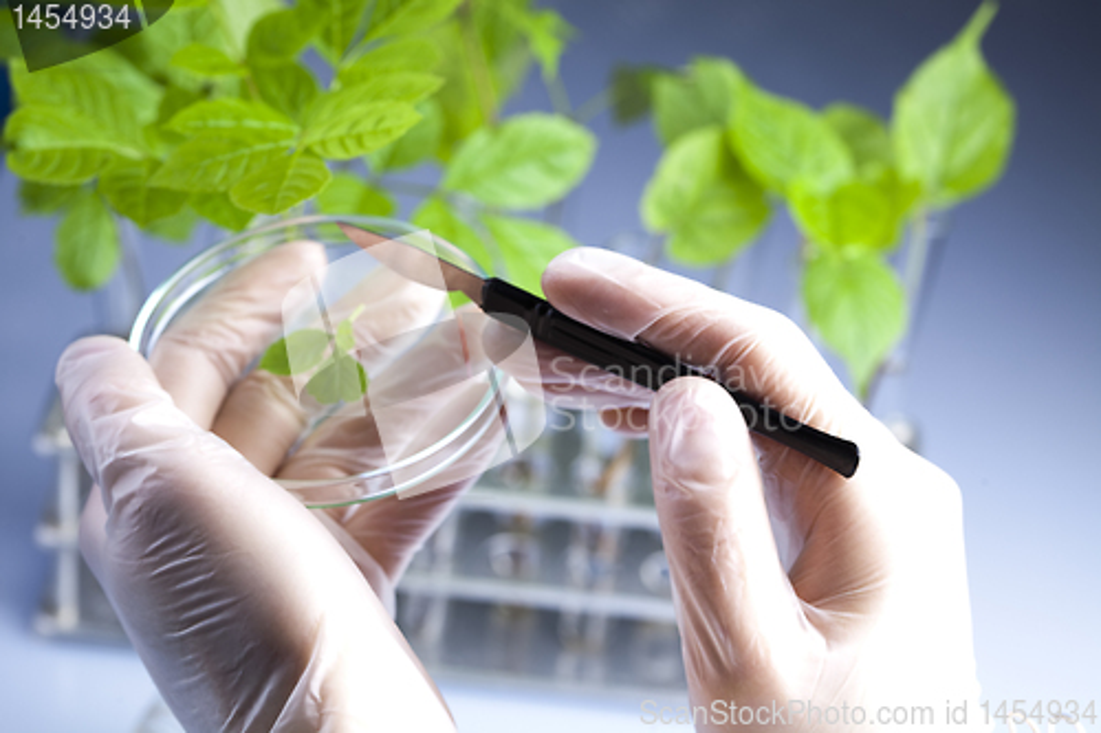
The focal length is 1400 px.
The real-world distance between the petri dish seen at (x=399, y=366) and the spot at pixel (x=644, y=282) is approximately 6.9 cm.
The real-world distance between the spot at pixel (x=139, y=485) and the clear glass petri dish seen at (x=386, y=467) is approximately 5.9 cm.
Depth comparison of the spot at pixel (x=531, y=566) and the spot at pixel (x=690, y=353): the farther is the spot at pixel (x=531, y=566).
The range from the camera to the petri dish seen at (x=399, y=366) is 37.5 cm.
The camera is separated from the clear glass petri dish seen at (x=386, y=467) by 34.3 cm.
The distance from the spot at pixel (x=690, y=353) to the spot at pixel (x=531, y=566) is 18.0 cm.
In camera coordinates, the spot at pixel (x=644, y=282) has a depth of 36.3 cm.
